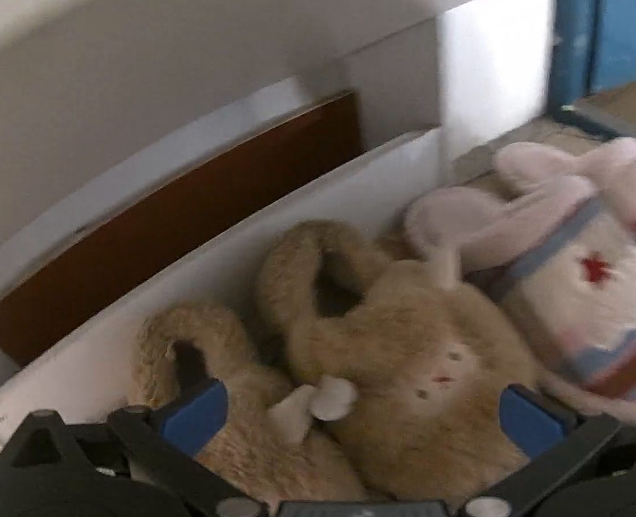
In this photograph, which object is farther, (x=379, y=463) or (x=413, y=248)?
(x=413, y=248)

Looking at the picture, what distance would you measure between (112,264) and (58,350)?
0.440 ft

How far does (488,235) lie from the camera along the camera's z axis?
0.850 feet

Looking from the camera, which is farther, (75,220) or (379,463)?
(75,220)

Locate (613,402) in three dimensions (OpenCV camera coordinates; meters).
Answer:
(0.183, 0.087, 0.208)

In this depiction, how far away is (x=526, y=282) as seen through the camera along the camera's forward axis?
0.809 ft

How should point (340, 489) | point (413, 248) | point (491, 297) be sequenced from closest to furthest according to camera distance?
point (340, 489) → point (491, 297) → point (413, 248)

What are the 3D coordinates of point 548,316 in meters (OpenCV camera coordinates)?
(0.142, 0.034, 0.235)

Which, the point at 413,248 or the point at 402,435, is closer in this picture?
the point at 402,435

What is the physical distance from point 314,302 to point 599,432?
217 millimetres

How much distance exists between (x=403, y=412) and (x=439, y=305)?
6.6cm

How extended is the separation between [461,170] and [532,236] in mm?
207

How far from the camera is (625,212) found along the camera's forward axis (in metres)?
0.264

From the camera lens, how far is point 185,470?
72mm

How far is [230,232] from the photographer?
1.000 feet

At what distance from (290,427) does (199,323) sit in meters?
0.090

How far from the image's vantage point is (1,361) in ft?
1.086

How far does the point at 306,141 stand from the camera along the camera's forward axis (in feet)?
1.447

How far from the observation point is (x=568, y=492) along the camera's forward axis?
0.056 meters

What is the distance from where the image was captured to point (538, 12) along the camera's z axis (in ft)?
1.294

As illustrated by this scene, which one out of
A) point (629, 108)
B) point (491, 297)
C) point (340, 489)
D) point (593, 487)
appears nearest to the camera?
point (593, 487)

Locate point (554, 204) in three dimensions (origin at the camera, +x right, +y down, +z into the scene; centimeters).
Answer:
(14.4, -3.6, 23.3)

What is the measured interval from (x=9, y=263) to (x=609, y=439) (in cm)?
45.7
